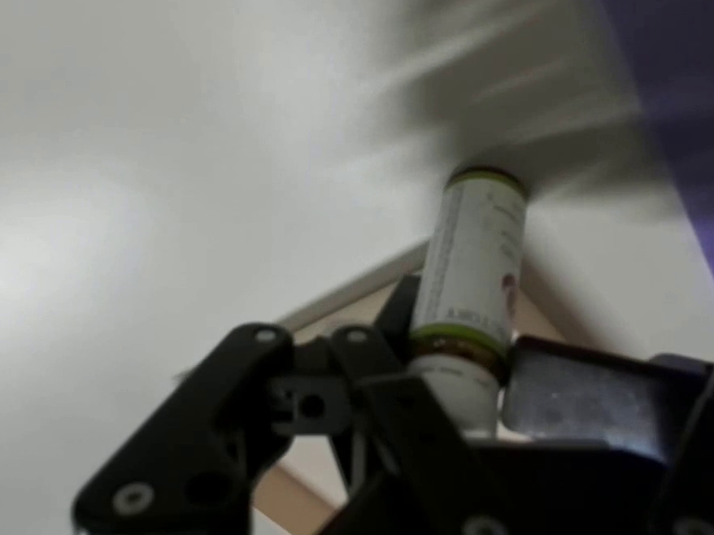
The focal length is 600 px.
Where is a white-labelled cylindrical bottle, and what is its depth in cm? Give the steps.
Location: (473, 251)
Edge pixels: (418, 292), (513, 308)
Apparent size = sqrt((513 - 418)**2 + (308 - 292)**2) = 96 px
Real size ~ 2.2 cm
Depth = focal length * real size / apparent size = 600 * 2.2 / 96 = 13.8 cm
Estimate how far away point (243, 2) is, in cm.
16.0
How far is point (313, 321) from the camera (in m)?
0.23
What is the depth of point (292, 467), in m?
0.31
